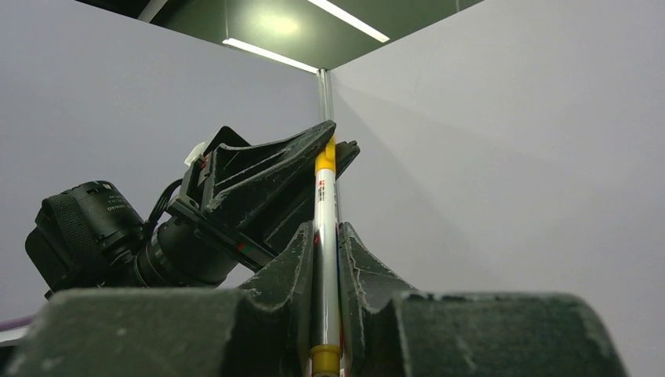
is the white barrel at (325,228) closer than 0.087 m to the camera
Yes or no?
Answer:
no
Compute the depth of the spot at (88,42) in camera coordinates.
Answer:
It's 0.671 m away.
